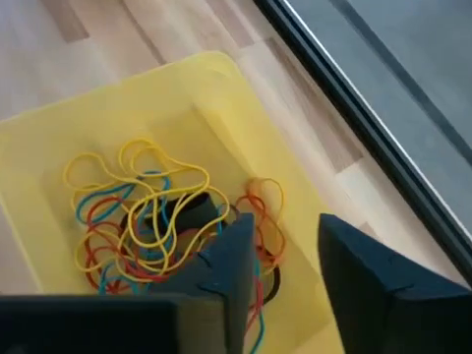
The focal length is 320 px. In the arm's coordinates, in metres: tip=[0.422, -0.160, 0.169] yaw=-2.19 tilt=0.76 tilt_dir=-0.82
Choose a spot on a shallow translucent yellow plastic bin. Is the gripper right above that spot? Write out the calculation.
Shallow translucent yellow plastic bin: at (188, 106)
Where the gripper would land: (237, 274)
Gap right in the image ≈ -0.054 m
Gap up in the image ≈ 0.155 m
Image right, in the arm's axes = (cos(yaw), sin(yaw)) = (cos(-2.19), sin(-2.19)) = (-0.580, -0.814)
Image up, in the arm's axes = (-sin(yaw), cos(yaw)) = (0.814, -0.580)
Move = gap right × image right + gap up × image up = -0.054 × (-0.580, -0.814) + 0.155 × (0.814, -0.580) = (0.157, -0.046) m
Goal = tip + move = (0.422, -0.160) + (0.157, -0.046) = (0.579, -0.206) m
Length of the move = √(0.157² + (-0.046)²) = 0.164 m
Lined up (within 0.02 m)? 0.164 ≥ 0.02, so no
